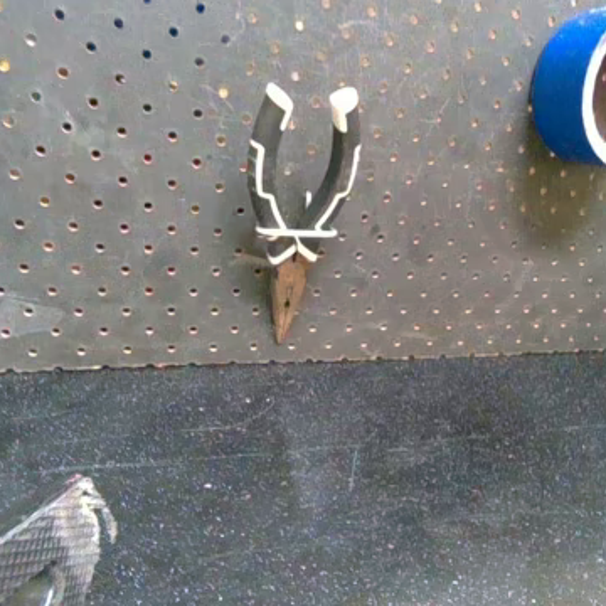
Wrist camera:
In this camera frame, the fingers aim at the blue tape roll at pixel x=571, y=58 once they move up.
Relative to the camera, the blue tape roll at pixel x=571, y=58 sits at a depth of 312 millimeters.
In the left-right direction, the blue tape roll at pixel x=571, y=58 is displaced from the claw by 110 millimeters to the right.
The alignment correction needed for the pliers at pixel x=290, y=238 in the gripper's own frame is 48 millimeters to the left and 30 millimeters down.
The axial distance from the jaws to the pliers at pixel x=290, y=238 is 220 millimeters.
